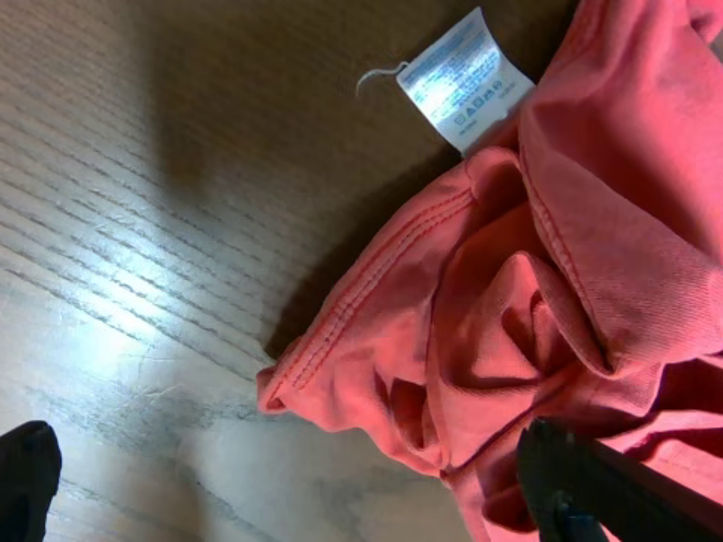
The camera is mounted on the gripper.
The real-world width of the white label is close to 3.2 centimeters.
